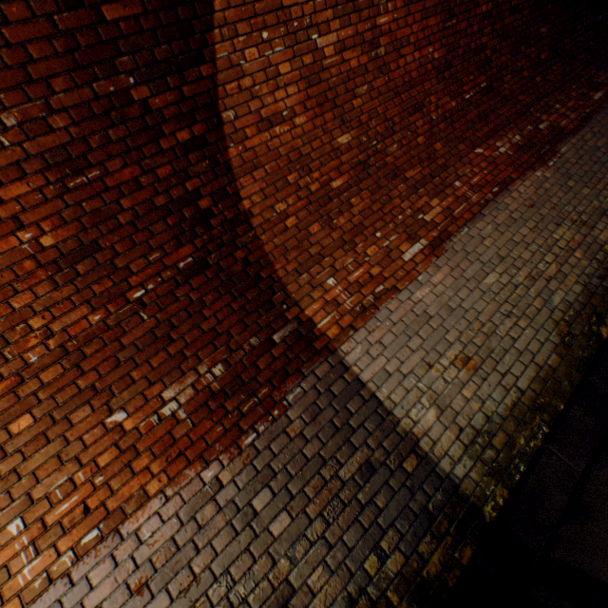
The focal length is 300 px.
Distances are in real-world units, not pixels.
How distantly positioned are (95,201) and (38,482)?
6.63 ft

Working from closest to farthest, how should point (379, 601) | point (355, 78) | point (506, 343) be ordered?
point (379, 601)
point (506, 343)
point (355, 78)

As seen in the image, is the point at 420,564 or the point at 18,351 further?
the point at 18,351

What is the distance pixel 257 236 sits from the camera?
9.63 ft

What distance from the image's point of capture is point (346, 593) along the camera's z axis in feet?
6.05

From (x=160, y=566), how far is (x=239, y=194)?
2.88m

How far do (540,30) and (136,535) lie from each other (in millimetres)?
8662

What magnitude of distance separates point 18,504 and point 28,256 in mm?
1673

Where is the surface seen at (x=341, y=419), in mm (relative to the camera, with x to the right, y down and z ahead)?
(289, 888, 2338)

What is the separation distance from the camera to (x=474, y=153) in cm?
401

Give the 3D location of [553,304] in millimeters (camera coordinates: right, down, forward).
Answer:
(2419, 5, 2949)

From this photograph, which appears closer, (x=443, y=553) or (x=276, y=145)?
(x=443, y=553)

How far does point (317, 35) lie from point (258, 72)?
2.73ft

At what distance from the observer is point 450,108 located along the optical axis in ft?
13.7

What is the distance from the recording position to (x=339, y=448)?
224 centimetres

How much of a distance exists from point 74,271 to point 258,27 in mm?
2671

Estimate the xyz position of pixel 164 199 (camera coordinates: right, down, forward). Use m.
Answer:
(-1.20, -0.91, 2.63)

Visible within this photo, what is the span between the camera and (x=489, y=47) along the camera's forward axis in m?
4.62

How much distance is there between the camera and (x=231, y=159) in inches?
113

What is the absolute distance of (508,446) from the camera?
230 cm

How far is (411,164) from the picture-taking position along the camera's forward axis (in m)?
3.72

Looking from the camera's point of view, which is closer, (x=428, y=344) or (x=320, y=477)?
(x=320, y=477)

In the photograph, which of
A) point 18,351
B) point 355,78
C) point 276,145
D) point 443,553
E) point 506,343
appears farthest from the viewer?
point 355,78
